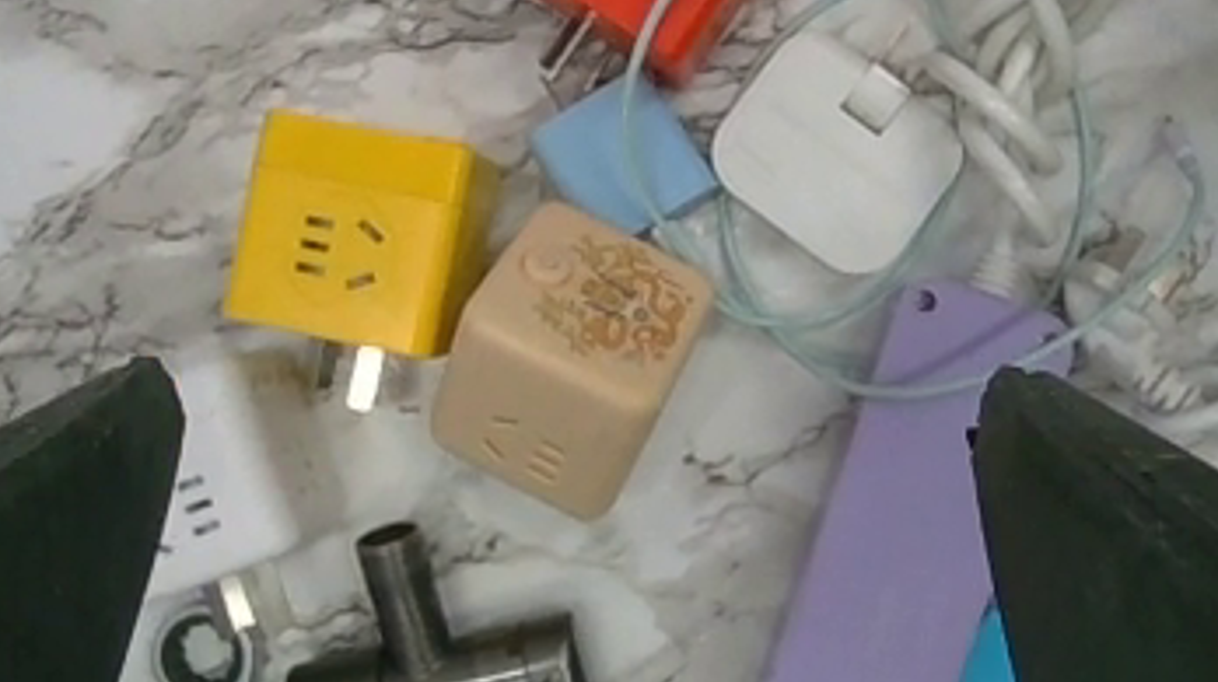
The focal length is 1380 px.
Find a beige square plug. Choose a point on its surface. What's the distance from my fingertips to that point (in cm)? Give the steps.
Where the fingertips would meet: pixel (580, 403), depth ≈ 14.9 cm
Beige square plug: pixel (579, 334), depth ≈ 35.2 cm
Ahead = object depth − fingertip depth = 35.2 − 14.9 = 20.3 cm
Right of the fingertips ≈ -0.9 cm
Down from the fingertips ≈ 0.8 cm
Straight-line distance = √(ahead² + right² + down²) = √(20.3² + (-0.9)² + 0.8²) = 20.3 cm
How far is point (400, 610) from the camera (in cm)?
39.3
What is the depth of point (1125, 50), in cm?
41.6
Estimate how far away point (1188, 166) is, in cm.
40.3
